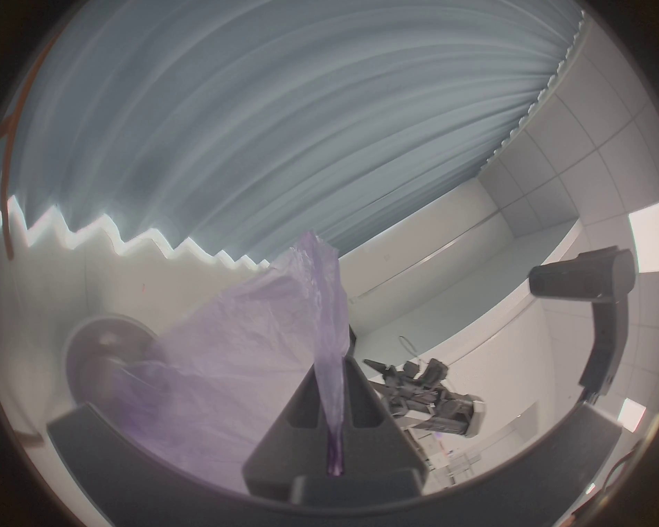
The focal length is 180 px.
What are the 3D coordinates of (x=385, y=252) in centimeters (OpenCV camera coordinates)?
(70.4, -14.0, 220.8)

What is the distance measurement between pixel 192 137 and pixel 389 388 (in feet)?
2.760

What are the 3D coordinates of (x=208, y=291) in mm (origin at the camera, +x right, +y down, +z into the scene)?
(-593, 138, 773)

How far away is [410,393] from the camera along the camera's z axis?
1.133ft

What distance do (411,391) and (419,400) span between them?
0.152ft

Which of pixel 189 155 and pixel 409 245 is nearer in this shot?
pixel 189 155

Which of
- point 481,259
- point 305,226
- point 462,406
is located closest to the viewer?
point 462,406

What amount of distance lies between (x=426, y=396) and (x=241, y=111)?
0.868 meters

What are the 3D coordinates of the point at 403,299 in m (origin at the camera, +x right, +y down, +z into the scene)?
(0.945, 0.453, 2.156)

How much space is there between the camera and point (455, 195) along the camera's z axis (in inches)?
80.24

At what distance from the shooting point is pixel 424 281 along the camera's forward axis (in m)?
2.117

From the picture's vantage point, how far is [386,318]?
86.18 inches

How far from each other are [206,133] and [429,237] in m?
2.378

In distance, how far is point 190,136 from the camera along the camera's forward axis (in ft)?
1.194

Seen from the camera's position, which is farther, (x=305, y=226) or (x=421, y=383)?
(x=305, y=226)

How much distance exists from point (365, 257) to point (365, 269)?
0.141m

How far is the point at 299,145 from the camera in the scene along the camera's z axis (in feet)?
1.855

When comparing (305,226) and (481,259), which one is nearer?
(305,226)

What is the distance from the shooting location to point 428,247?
2.112 metres

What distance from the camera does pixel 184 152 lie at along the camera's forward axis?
38.3cm

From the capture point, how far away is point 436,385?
13.25 inches

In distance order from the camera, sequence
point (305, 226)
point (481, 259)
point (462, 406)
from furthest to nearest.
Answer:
point (481, 259) → point (305, 226) → point (462, 406)

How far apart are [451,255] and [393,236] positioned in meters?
0.819
